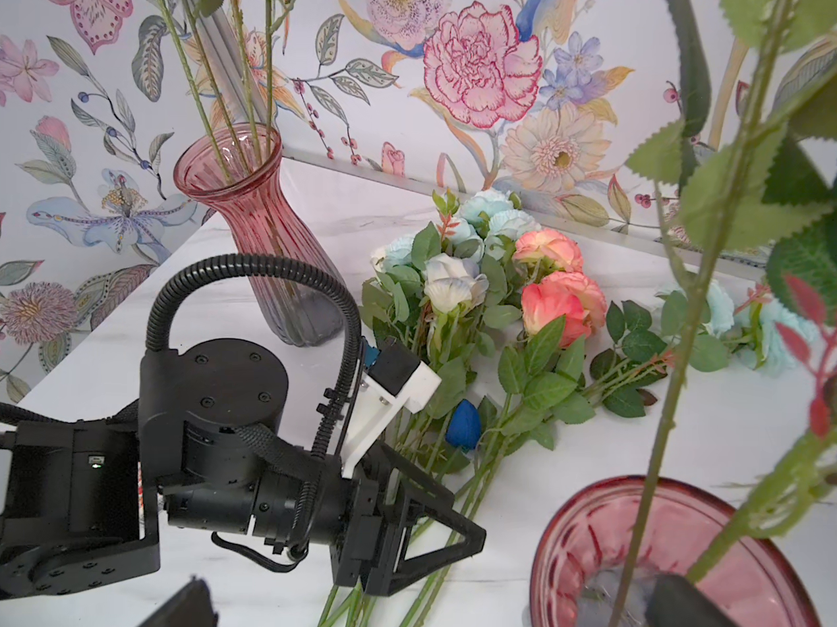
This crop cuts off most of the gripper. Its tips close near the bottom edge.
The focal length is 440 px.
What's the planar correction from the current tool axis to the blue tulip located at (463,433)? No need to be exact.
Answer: right: 1 inch, down: 6 inches
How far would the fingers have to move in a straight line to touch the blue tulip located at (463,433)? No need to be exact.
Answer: 13 inches
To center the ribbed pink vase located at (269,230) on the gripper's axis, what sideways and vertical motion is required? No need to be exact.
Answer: left: 6 inches, up: 0 inches
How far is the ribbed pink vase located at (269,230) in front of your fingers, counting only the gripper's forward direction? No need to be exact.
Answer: 15 inches
